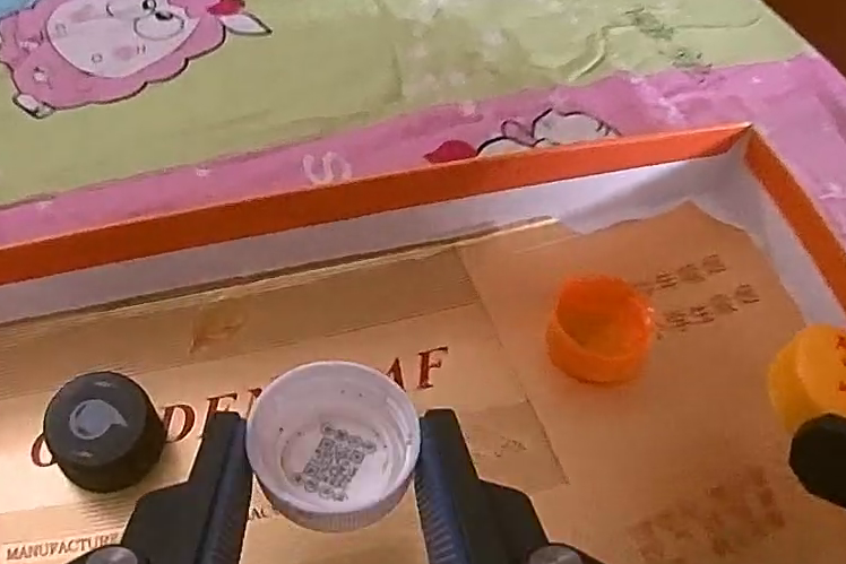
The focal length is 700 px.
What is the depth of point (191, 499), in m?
0.09
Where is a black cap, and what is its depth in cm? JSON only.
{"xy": [103, 430], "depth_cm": 15.9}
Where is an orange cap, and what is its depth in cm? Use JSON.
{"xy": [601, 328], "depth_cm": 18.6}
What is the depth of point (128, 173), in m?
0.24
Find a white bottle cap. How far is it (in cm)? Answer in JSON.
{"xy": [335, 443], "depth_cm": 11.9}
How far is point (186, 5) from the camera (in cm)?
30.4
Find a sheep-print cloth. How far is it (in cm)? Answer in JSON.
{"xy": [344, 6], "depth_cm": 30.1}
